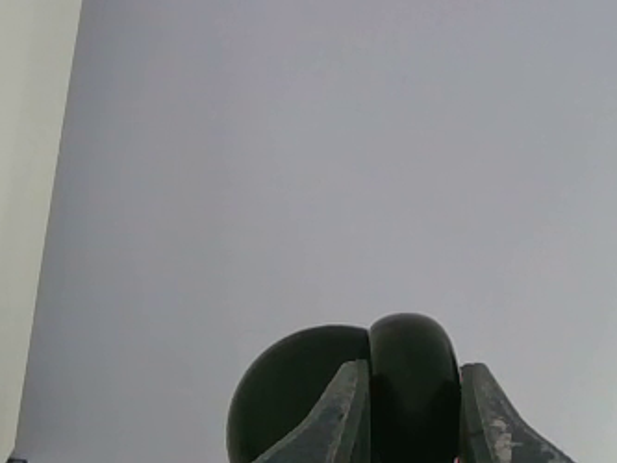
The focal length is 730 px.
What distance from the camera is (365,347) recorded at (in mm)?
161

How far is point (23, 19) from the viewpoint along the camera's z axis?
49.3cm

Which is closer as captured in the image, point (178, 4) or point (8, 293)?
point (8, 293)

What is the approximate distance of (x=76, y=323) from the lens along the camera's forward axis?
0.786 m

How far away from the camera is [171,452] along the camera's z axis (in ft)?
2.711

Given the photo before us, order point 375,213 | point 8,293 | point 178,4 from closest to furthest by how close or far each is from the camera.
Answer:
point 8,293 < point 178,4 < point 375,213

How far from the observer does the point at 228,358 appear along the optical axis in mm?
818

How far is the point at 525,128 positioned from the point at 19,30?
0.544 metres

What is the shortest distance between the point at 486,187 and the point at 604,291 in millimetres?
215

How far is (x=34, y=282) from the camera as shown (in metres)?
0.685

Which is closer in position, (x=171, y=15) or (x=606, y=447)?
(x=171, y=15)

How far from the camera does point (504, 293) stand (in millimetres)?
852

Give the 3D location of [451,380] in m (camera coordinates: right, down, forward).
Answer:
(0.029, 0.030, 0.143)

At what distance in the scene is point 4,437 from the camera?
2.183 feet

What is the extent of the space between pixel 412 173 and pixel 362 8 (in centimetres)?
18.3

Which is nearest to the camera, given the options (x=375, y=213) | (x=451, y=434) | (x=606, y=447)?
(x=451, y=434)

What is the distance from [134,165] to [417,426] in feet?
2.189

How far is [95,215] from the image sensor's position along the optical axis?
0.772 metres

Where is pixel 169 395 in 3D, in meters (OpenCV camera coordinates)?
(-0.149, 0.180, 0.814)

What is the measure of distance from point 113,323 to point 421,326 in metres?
0.683

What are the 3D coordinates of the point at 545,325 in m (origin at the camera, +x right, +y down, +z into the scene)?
(0.295, 0.117, 0.867)

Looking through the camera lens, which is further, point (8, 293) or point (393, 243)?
point (393, 243)

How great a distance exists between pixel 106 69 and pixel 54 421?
0.368m
